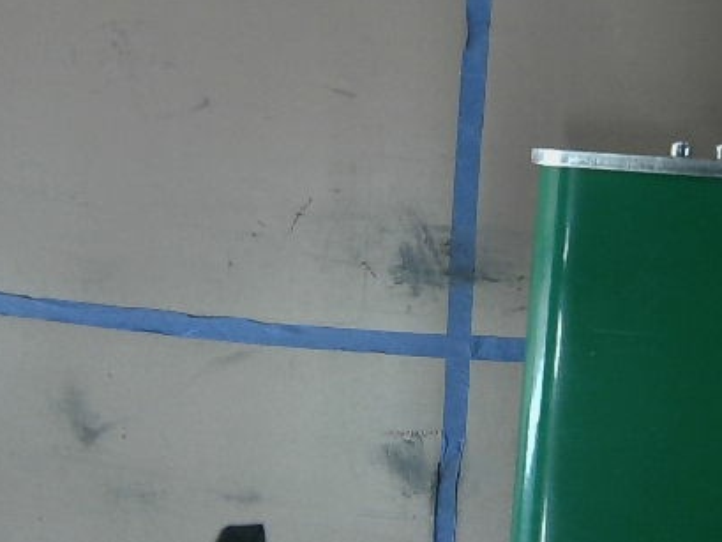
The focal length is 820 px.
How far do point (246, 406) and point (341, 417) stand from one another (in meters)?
0.043

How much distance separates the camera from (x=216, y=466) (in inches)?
14.70

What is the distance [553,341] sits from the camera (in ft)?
0.857

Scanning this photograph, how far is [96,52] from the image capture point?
1.171 feet

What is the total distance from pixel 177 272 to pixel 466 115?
142 millimetres

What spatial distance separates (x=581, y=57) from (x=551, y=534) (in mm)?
179

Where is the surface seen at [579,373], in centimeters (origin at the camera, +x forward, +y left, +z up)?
(26.1, -7.1, -3.3)

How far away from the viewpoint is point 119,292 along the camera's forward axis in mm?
371

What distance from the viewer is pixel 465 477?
0.349 m

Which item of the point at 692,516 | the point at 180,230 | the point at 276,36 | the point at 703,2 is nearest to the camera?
the point at 692,516

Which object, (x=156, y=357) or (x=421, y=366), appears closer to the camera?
(x=421, y=366)

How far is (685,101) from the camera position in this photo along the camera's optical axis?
0.307m

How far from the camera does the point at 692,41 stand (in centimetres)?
30.3

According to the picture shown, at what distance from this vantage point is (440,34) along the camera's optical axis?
32.4cm

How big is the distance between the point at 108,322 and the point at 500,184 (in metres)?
0.183

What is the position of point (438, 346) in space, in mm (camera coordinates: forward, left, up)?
(343, -33, -32)

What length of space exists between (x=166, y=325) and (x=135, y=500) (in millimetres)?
83

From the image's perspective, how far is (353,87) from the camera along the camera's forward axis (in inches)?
13.19

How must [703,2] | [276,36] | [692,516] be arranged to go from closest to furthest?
1. [692,516]
2. [703,2]
3. [276,36]

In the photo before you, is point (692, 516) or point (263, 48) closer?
point (692, 516)

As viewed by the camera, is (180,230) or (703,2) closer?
(703,2)

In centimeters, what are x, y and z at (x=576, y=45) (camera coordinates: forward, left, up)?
(31.3, -8.5, 8.9)
